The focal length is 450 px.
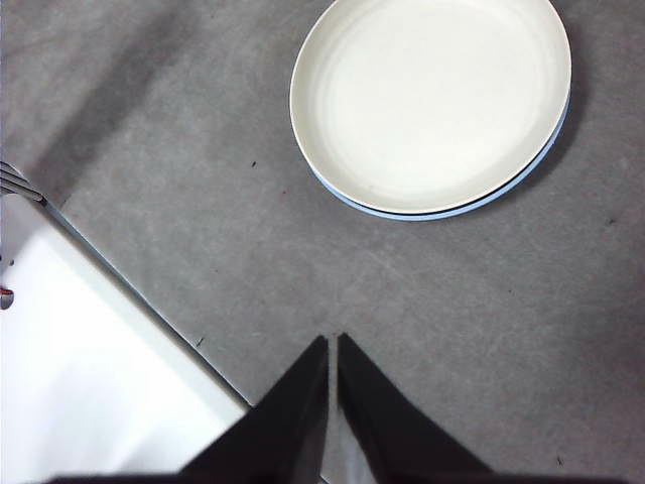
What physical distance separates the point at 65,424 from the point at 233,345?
0.167 m

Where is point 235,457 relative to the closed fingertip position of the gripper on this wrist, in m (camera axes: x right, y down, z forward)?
(-0.016, 0.004, -0.053)

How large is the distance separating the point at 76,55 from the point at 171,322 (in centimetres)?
34.4

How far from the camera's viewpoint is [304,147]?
1.163 feet

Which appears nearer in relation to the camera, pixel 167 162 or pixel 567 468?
pixel 567 468

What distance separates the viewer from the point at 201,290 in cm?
38.2

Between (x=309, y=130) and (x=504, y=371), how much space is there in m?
0.227

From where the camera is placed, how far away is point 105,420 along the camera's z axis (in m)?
0.375

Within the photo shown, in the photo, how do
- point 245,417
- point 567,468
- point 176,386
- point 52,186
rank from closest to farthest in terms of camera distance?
point 245,417, point 567,468, point 176,386, point 52,186

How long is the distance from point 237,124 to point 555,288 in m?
0.296

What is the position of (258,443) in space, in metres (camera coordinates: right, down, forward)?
(-0.012, 0.033, 0.073)

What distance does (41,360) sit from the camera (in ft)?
1.350

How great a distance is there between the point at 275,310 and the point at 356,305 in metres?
0.065

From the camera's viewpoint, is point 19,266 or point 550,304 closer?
point 550,304

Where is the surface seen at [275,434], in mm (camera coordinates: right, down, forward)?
(-9, 32, 76)

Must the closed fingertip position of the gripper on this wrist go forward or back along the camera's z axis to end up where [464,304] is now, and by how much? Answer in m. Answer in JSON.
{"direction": "forward", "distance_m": 0.191}

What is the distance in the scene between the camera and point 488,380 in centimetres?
29.7

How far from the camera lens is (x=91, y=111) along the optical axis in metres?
0.483

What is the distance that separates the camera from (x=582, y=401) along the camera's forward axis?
0.911 ft

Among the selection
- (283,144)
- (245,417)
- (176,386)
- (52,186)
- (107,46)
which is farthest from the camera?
(107,46)

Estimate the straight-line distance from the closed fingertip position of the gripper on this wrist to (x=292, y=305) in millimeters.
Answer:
233

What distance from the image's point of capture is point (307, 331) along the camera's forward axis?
344mm

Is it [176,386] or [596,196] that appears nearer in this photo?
[596,196]

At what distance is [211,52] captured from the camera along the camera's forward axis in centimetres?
45.2

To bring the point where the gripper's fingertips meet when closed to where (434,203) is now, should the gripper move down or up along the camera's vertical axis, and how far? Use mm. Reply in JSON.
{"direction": "up", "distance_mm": 56}

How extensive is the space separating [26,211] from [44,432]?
220 mm

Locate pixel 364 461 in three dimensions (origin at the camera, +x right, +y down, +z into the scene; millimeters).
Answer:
(6, 41, 85)
